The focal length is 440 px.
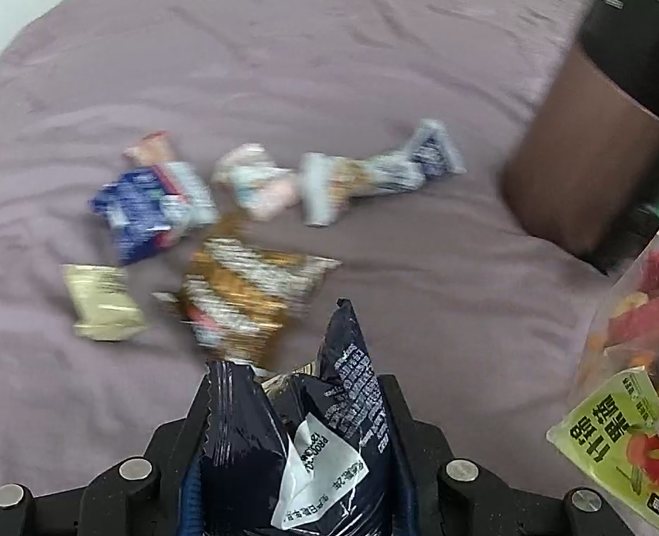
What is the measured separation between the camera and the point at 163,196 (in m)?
0.26

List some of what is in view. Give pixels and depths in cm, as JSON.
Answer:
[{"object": "mauve sheet", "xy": [223, 31], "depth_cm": 49.7}]

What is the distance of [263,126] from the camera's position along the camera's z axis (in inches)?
14.04

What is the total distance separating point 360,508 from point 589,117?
28.7 centimetres

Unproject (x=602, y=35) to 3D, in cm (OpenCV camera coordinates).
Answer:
(17.9, -14.9, 21.1)

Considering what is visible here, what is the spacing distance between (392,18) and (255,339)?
54.3 cm

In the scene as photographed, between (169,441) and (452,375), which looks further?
(452,375)

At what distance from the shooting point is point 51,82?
414mm

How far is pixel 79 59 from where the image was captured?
1.490 feet

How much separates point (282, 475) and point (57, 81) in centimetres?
53.5

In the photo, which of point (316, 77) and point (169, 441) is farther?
point (316, 77)

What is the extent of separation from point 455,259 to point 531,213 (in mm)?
101

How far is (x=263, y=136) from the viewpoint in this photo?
0.35 metres

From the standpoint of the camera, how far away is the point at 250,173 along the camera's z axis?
0.975 ft

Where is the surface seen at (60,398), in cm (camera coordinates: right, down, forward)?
(-14.3, 7.0, 19.4)

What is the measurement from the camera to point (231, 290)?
220 mm

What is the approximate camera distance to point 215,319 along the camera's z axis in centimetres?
21.8

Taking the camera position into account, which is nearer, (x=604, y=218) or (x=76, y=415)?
(x=76, y=415)
